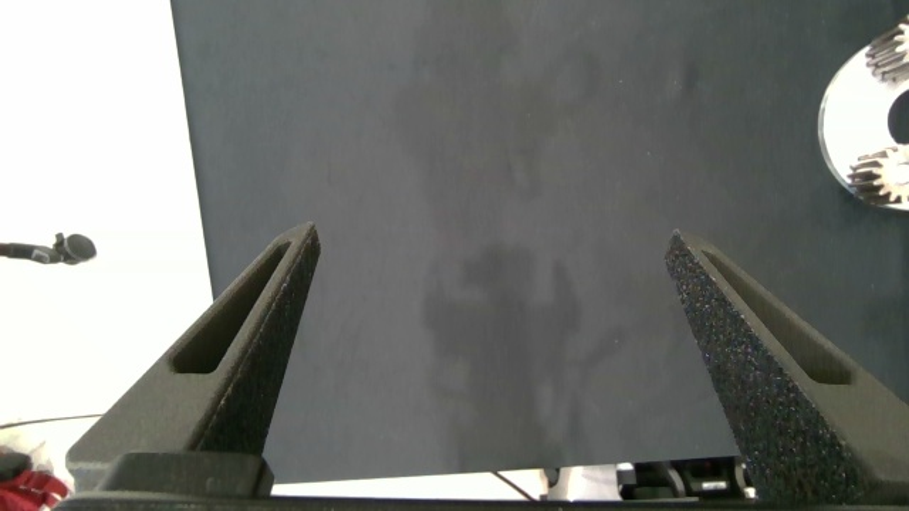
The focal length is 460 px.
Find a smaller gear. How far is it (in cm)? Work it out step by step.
Location: (878, 178)
Endpoints: (878, 152), (878, 205)
Size in the image = 205 − 152 = 53 px
Actual size ≈ 4.0 cm
Distance = focal length × actual size / size in the image = 460 × 4.0 / 53 = 34.7 cm
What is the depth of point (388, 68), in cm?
40.4
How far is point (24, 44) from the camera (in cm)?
44.2
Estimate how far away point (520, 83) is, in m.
0.394
